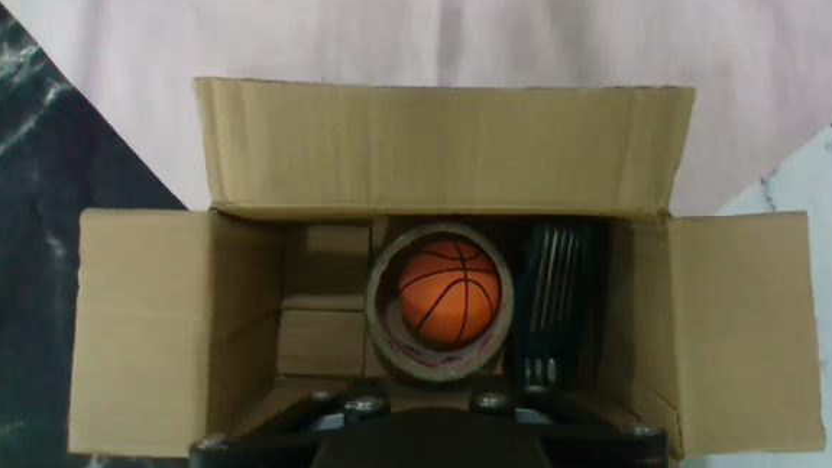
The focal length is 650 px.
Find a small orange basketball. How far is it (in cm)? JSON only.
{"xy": [447, 291], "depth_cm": 36.5}
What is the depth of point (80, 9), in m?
0.425
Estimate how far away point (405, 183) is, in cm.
27.7
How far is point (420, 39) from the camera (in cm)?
43.2
